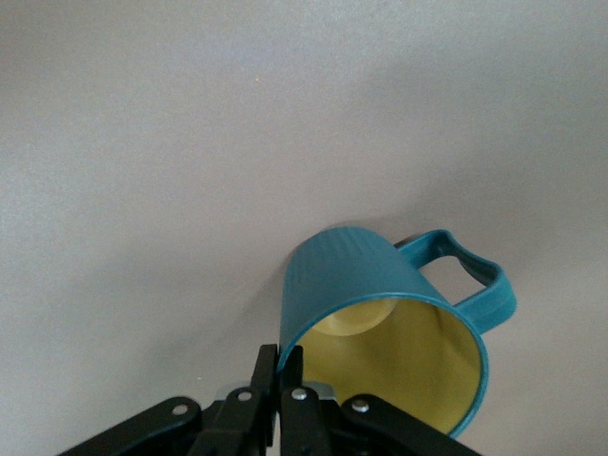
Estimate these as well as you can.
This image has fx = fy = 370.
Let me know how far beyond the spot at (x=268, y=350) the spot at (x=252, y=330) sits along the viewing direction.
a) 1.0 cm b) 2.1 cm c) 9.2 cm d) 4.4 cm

c) 9.2 cm

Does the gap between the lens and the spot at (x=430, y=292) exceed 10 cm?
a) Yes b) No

a) Yes

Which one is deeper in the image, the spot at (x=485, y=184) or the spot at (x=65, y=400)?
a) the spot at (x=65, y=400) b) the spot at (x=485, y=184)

a) the spot at (x=65, y=400)

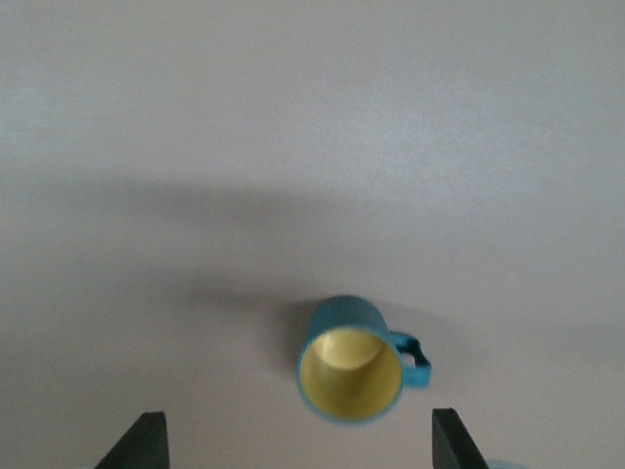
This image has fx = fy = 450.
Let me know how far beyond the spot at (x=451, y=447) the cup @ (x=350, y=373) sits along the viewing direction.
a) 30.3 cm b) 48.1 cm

a) 30.3 cm

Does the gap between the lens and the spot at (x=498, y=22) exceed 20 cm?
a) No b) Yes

b) Yes

